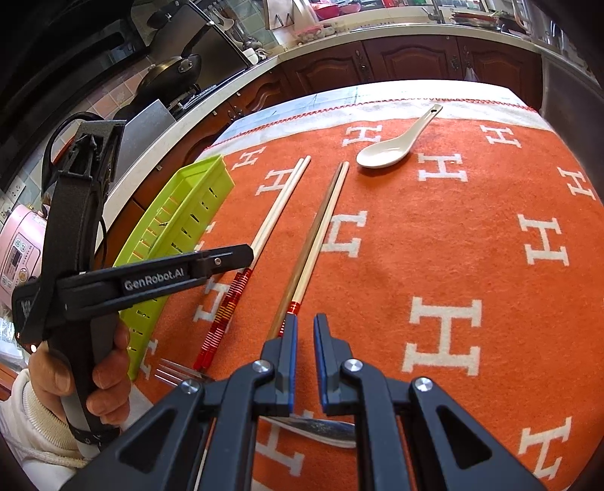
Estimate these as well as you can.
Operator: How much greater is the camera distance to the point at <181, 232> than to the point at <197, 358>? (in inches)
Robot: 2.7
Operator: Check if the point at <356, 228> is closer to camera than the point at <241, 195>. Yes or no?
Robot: yes
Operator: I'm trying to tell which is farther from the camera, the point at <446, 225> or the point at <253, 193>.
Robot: point at <253, 193>
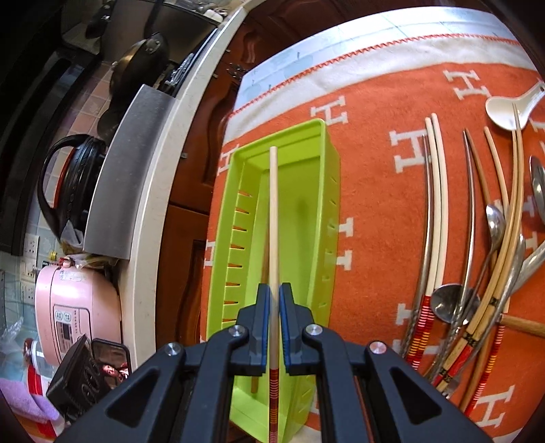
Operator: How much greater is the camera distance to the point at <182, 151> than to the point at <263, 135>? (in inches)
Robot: 2.4
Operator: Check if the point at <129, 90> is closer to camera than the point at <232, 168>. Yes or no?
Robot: no
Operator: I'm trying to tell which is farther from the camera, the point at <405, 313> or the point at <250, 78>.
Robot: point at <250, 78>
